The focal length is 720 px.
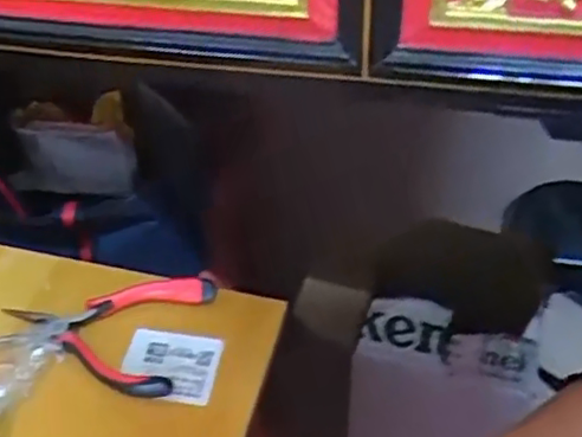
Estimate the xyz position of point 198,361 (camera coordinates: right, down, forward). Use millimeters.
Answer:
(-59, 90, 448)

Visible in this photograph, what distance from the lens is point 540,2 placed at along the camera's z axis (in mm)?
364

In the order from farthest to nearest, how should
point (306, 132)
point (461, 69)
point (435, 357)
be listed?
point (306, 132), point (435, 357), point (461, 69)

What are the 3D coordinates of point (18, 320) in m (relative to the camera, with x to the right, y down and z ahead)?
(-0.181, 0.068, 0.462)

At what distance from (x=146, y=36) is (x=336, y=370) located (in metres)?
0.588

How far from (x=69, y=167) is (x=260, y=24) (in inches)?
18.21

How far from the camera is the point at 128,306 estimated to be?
470 millimetres

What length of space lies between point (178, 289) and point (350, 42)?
19.5cm

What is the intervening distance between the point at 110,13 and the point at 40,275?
7.72 inches

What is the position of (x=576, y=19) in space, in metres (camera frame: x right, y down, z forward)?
(0.139, -0.097, 0.365)

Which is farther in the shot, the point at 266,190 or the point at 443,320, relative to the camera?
the point at 266,190

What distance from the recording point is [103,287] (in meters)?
0.502

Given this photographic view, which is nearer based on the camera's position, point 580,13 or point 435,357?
point 580,13

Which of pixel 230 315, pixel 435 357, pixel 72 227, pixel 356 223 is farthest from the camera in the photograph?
pixel 356 223

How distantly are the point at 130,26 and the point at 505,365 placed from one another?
49.6 centimetres

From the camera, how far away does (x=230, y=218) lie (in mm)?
905

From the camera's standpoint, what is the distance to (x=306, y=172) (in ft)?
2.988

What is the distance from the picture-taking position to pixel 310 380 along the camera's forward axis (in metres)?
0.909

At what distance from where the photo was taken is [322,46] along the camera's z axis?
40.6 cm

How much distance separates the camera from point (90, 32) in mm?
433

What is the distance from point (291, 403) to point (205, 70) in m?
0.575

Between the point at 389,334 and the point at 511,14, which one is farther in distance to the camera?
the point at 389,334

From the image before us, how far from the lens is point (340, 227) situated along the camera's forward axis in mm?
1006
